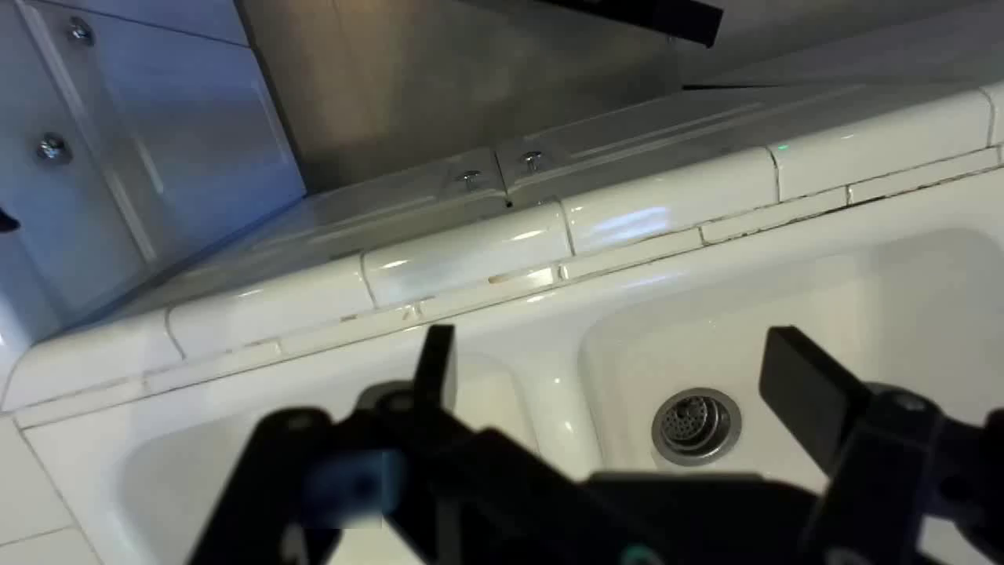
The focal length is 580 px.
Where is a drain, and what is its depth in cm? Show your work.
Position in the image: (699, 418)
Opposite edges: (652, 427), (740, 427)
Size in pixels = 740 - 652 = 88 px
True size ~ 11.3 cm
Distance = focal length * true size / size in pixels = 580 * 11.3 / 88 = 74.5 cm
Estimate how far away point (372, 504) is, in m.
0.12
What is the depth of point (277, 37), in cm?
119.0
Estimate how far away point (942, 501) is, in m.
0.11
